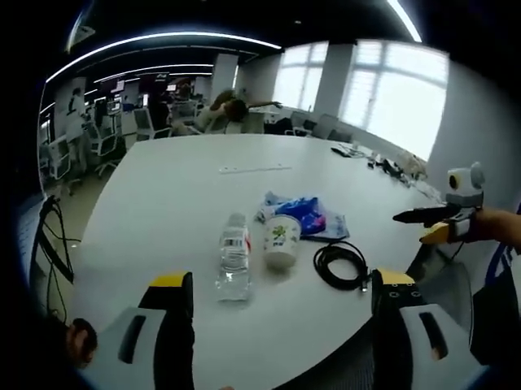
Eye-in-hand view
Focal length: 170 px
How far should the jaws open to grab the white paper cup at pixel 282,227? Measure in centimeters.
5.4 cm.

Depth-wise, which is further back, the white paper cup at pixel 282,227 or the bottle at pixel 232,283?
The white paper cup.

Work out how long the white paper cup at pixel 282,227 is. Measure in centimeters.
10.0 cm.

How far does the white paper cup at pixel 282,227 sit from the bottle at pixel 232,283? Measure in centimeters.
13.0 cm.

